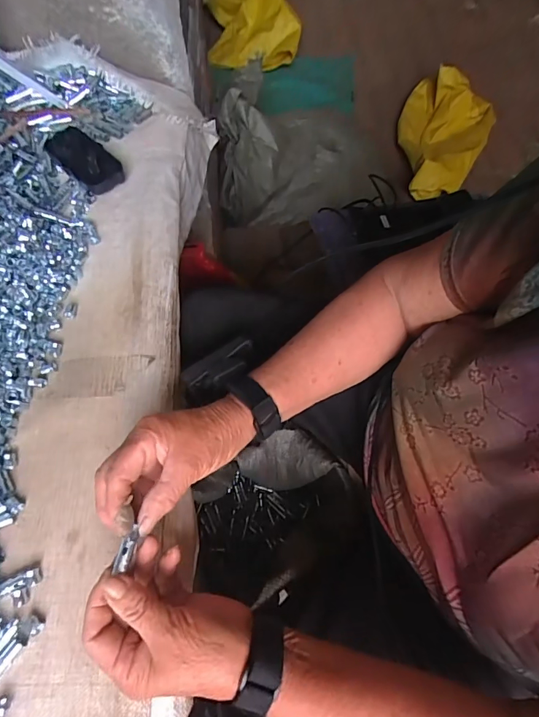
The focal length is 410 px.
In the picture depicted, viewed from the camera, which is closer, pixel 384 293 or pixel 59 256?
pixel 384 293

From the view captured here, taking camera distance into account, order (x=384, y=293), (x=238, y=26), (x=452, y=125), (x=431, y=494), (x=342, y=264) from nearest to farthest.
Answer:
(x=431, y=494) → (x=384, y=293) → (x=342, y=264) → (x=452, y=125) → (x=238, y=26)

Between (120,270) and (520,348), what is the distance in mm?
396

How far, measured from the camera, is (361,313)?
37.5cm

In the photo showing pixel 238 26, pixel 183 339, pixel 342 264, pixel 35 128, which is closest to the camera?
pixel 183 339

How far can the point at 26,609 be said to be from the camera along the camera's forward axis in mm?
339

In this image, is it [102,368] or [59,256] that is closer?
[102,368]

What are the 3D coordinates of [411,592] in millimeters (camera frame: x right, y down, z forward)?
(133, 219, 383)

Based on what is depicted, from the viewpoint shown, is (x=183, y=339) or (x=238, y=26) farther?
(x=238, y=26)

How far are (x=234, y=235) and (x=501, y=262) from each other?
1.001 meters

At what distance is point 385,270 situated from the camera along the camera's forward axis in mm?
390

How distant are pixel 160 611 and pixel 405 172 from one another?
1428 millimetres

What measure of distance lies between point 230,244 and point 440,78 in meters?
0.910

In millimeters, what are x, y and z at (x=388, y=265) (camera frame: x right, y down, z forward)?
(114, -89, 393)

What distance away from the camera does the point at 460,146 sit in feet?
4.275

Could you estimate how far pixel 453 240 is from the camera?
323mm

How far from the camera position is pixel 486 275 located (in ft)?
0.984

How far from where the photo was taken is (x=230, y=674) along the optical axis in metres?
0.259

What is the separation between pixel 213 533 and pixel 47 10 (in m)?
0.765

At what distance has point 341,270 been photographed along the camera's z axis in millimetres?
794

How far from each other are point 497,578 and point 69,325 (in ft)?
1.452

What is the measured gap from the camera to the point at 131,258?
46.3 cm

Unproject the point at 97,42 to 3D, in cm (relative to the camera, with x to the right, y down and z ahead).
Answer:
(-22.5, -41.5, 53.8)
